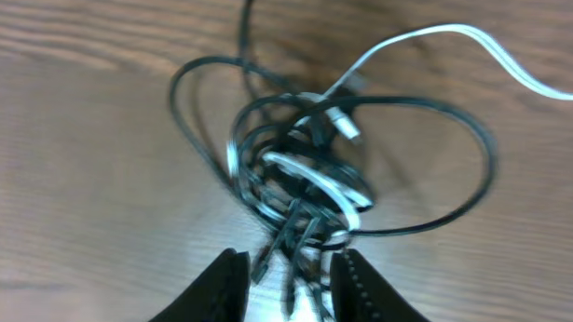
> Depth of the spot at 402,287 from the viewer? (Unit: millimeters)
231 millimeters
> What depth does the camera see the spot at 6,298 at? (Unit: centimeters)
25.8 centimeters
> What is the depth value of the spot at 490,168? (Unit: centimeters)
22.1 centimeters
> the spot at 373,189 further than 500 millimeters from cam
no
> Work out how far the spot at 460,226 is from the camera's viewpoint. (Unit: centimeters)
22.5 centimeters
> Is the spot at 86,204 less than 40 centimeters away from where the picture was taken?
yes
